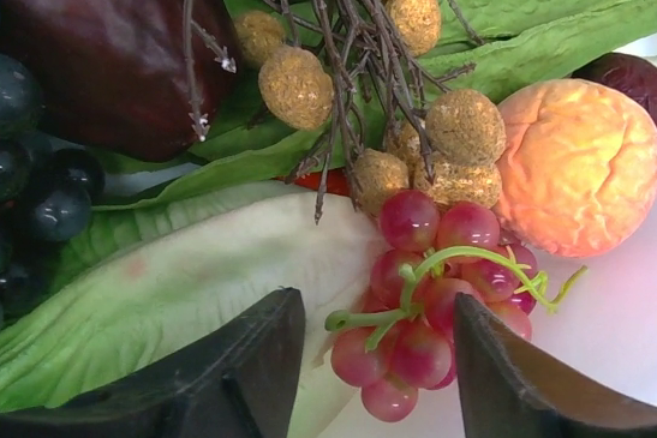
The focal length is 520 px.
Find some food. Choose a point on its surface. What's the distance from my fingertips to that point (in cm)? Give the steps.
Where the fingertips would meet: pixel (376, 301), depth ≈ 14.9 cm
Food: pixel (581, 159), depth ≈ 16.3 cm
Ahead = object depth − fingertip depth = 16.3 − 14.9 = 1.4 cm
Right of the fingertips ≈ 6.4 cm
Down from the fingertips ≈ -4.3 cm
Total distance = √(ahead² + right² + down²) = √(1.4² + 6.4² + (-4.3)²) = 7.8 cm
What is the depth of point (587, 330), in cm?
17.8
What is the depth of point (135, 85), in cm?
13.4
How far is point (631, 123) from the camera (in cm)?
16.7
